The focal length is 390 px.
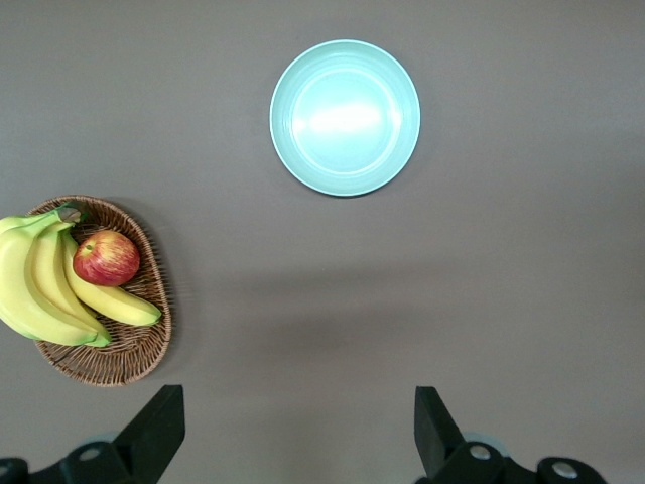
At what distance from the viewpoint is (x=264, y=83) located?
525mm

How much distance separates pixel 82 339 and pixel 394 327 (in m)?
0.43

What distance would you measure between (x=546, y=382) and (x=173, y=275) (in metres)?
0.58

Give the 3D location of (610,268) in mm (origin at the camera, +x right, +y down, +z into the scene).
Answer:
(413, 32, 561)

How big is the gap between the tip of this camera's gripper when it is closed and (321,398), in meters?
0.47

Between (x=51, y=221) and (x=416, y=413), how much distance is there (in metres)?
0.51

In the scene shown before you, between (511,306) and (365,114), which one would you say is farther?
(511,306)

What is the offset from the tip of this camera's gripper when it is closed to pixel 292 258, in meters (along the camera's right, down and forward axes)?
(-0.037, -0.045, 0.399)

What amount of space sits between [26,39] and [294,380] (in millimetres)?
600

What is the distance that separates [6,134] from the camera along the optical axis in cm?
53.9

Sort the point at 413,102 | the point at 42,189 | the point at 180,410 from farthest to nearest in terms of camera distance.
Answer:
the point at 42,189
the point at 413,102
the point at 180,410

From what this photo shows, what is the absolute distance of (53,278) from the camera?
0.50 meters

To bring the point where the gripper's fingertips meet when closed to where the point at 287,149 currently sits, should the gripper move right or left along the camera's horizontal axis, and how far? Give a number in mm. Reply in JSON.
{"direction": "left", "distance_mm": 40}

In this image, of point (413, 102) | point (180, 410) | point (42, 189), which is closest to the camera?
point (180, 410)

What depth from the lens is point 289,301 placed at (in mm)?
574

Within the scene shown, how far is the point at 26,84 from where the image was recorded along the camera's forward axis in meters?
0.53

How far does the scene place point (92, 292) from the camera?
0.52 m

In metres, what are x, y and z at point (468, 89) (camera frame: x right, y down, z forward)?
(0.192, -0.212, 0.524)

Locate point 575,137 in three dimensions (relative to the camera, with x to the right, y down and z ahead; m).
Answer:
(0.344, -0.150, 0.533)

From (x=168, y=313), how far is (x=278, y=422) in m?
0.24

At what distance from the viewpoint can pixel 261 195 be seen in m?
0.55

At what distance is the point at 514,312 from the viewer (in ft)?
1.88

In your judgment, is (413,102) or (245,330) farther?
(245,330)

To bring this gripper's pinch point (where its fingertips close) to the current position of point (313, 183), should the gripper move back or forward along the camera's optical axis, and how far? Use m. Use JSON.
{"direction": "forward", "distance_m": 0.361}

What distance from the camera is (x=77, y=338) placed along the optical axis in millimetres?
499

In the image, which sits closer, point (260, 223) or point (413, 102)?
point (413, 102)

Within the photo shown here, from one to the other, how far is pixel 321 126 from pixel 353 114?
0.04 m
